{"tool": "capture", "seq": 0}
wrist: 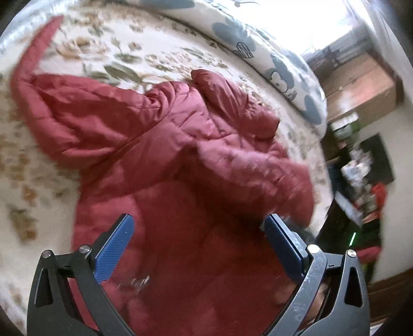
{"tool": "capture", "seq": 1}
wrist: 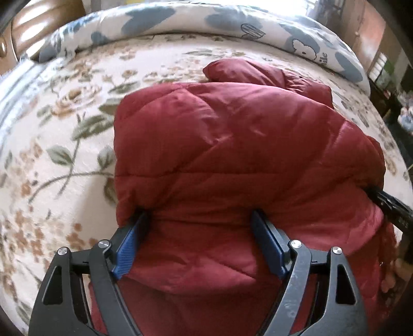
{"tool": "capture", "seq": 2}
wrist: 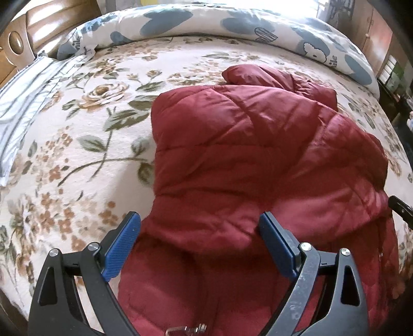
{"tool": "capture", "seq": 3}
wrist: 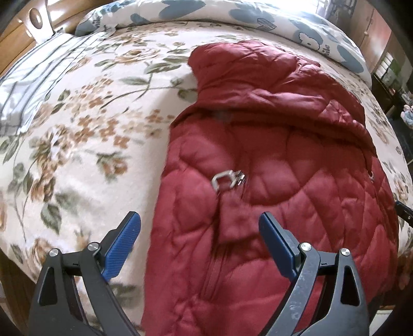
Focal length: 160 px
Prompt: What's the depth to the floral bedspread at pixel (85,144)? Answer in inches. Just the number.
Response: 8.6

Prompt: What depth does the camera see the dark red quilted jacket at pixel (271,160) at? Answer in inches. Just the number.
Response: 6.8

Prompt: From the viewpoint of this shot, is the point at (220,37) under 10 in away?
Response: Nope.

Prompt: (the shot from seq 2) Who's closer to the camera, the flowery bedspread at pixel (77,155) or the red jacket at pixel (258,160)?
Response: red jacket

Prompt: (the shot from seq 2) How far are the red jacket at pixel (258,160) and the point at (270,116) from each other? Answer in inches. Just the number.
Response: 1.7

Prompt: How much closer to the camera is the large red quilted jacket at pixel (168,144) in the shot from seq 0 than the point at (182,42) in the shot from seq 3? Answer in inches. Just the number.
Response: 8.0

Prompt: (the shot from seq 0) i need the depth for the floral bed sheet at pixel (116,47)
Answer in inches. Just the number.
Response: 10.1

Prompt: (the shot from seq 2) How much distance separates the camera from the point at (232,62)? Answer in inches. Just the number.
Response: 14.3

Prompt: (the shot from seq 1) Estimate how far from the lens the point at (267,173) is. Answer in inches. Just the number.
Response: 3.9

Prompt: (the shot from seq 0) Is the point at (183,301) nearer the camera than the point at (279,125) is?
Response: Yep.

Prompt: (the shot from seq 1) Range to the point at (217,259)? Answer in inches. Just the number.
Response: 3.6

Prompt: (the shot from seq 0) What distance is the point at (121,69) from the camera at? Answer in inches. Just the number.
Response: 9.8

